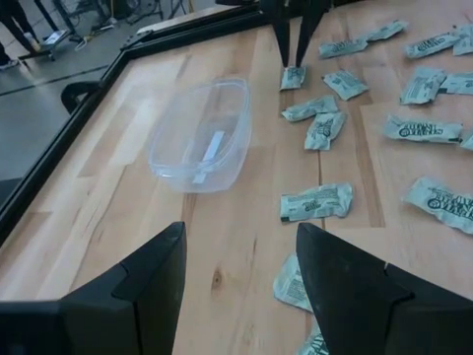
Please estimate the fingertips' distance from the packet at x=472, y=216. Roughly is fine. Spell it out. Twenty centimetres.
